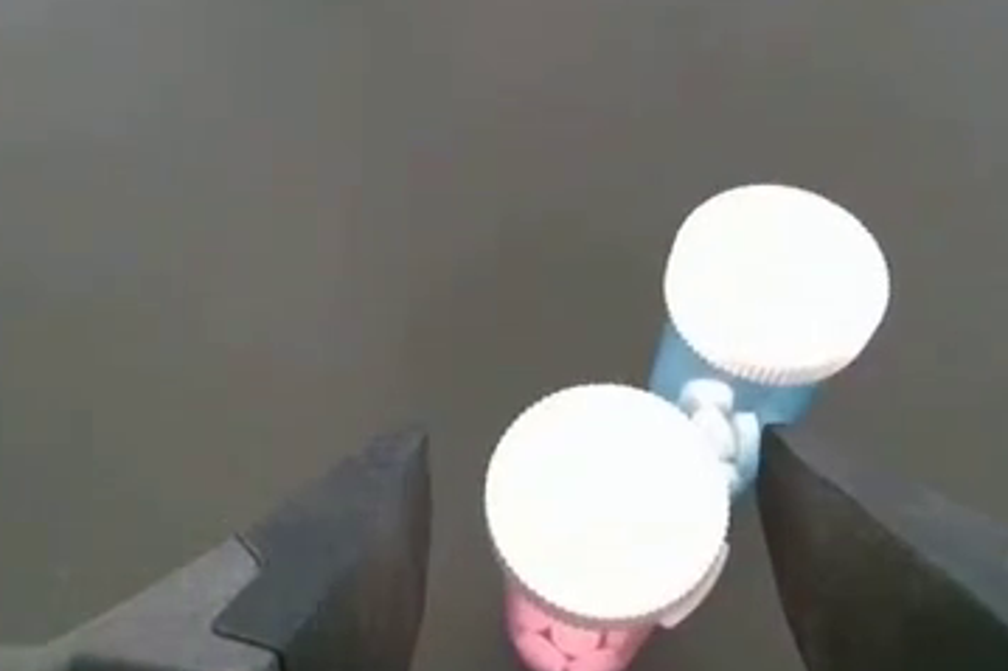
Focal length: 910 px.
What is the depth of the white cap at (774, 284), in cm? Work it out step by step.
Real size ≈ 2.7 cm
Opposite edges: (677, 236), (873, 334)
Size in the image = √((873 − 677)² + (334 − 236)²) = 219 px
Depth = focal length × real size ÷ size in the image = 910 × 2.7 ÷ 219 = 11.2 cm
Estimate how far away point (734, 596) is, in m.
0.158
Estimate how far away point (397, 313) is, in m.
0.186
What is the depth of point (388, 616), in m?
0.085
